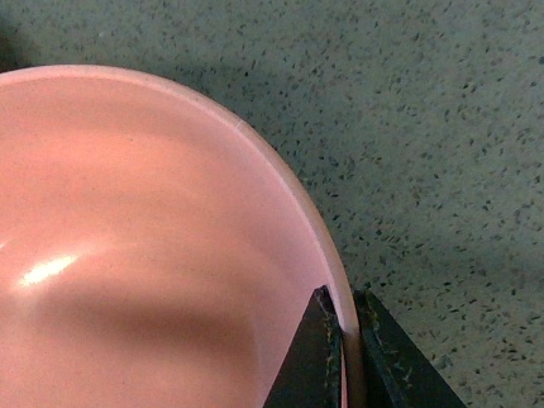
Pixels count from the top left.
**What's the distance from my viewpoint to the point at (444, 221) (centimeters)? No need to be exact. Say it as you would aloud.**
eighteen centimetres

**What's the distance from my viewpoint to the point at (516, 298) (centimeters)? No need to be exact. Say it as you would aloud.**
seventeen centimetres

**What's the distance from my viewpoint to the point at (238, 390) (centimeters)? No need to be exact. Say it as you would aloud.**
thirteen centimetres

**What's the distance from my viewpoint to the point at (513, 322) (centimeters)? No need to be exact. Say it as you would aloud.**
seventeen centimetres

